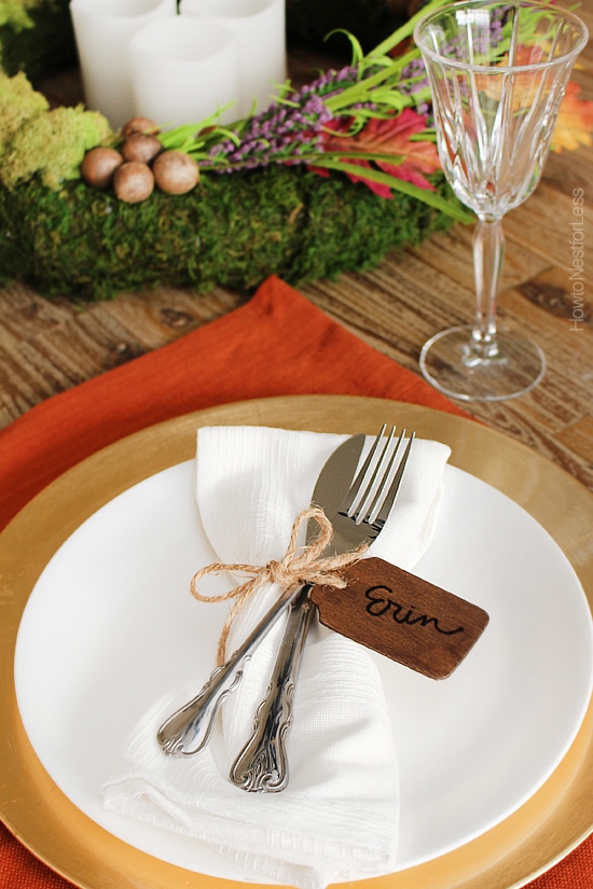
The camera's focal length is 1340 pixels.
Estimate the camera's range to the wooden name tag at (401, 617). 58.3 cm
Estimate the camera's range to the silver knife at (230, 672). 57.8 cm
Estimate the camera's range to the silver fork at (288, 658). 58.7 cm
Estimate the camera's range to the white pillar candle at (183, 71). 95.1 cm
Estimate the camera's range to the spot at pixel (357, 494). 64.6 cm
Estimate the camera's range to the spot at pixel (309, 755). 55.0 cm
